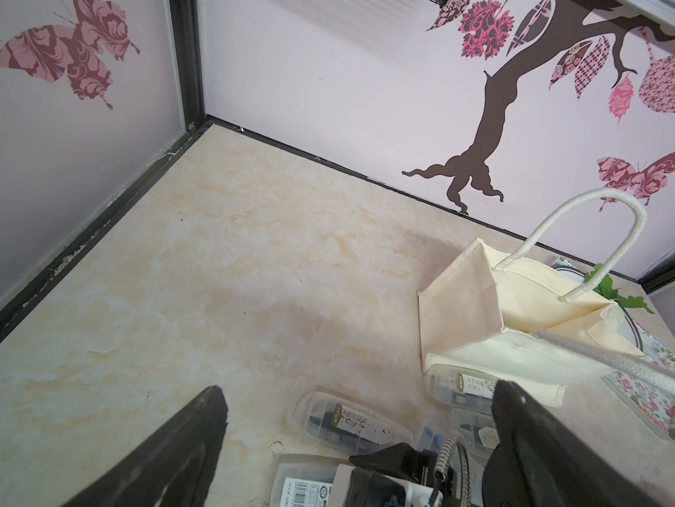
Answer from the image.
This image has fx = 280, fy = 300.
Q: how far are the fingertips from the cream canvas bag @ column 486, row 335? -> 26.4 centimeters
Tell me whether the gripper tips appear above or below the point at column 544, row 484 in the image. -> above
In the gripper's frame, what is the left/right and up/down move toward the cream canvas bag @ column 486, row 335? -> right by 14.4 centimeters / down by 13.8 centimeters
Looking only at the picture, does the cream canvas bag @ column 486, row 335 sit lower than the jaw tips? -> no
